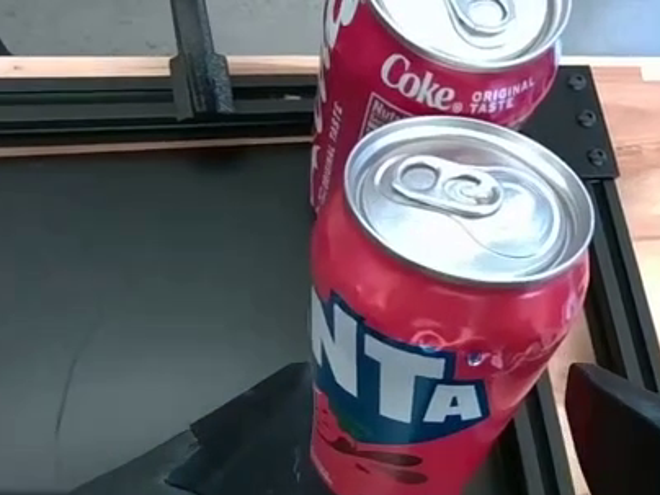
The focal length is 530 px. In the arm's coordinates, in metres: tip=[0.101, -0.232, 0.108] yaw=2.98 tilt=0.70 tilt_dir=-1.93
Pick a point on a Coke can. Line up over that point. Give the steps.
Coke can: at (440, 59)
Where the gripper would land: (438, 385)
Gap right in the image ≈ 0.000 m
Gap up in the image ≈ 0.074 m
Image right, in the arm's axes = (cos(yaw), sin(yaw)) = (cos(2.98), sin(2.98)) = (-0.987, 0.161)
Image up, in the arm's axes = (-sin(yaw), cos(yaw)) = (-0.161, -0.987)
Move = gap right · image right + gap up · image up = 0.000 · (-0.987, 0.161) + 0.074 · (-0.161, -0.987) = (-0.012, -0.073) m
Target = tip + move = (0.101, -0.232) + (-0.012, -0.073) = (0.089, -0.305) m
Length of the move = √((-0.012)² + (-0.073)²) = 0.074 m
Already lined up (within 0.02 m)? 0.074 ≥ 0.02, so no
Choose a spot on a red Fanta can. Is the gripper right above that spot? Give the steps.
Red Fanta can: at (441, 311)
Where the gripper would land: (438, 385)
Gap right in the image ≈ -0.003 m
Gap up in the image ≈ 0.011 m
Image right, in the arm's axes = (cos(yaw), sin(yaw)) = (cos(2.98), sin(2.98)) = (-0.987, 0.161)
Image up, in the arm's axes = (-sin(yaw), cos(yaw)) = (-0.161, -0.987)
Move = gap right · image right + gap up · image up = -0.003 · (-0.987, 0.161) + 0.011 · (-0.161, -0.987) = (0.001, -0.011) m
Target = tip + move = (0.101, -0.232) + (0.001, -0.011) = (0.102, -0.243) m
Length of the move = √(0.001² + (-0.011)²) = 0.011 m
Lined up (within 0.02 m)? 0.011 < 0.02, so yes
